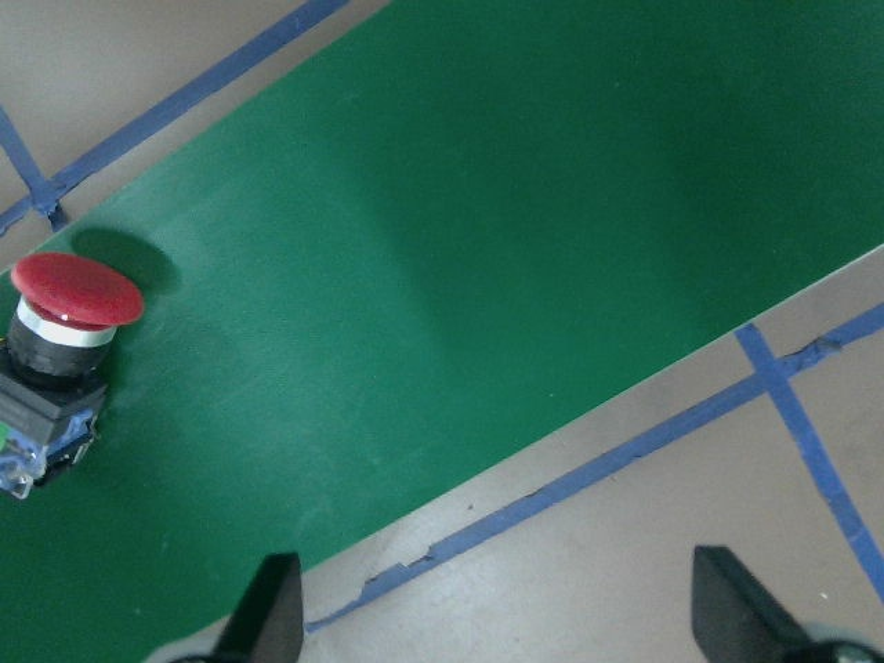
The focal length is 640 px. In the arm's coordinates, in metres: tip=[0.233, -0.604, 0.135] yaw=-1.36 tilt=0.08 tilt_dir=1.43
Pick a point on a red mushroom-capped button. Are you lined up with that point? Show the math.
Red mushroom-capped button: pixel (75, 289)
Going straight down, the gripper lands at: (495, 481)
Offset right in the image ≈ -0.139 m
Offset up in the image ≈ 0.072 m
Image right, in the arm's axes = (cos(yaw), sin(yaw)) = (cos(-1.36), sin(-1.36)) = (0.209, -0.978)
Image up, in the arm's axes = (-sin(yaw), cos(yaw)) = (0.978, 0.209)
Move = offset right · image right + offset up · image up = -0.139 · (0.209, -0.978) + 0.072 · (0.978, 0.209) = (0.041, 0.151) m
New position = tip + move = (0.233, -0.604) + (0.041, 0.151) = (0.274, -0.453) m
Distance to move = √(0.041² + 0.151²) = 0.156 m
Lined up (within 0.02 m)? 0.156 ≥ 0.02, so no
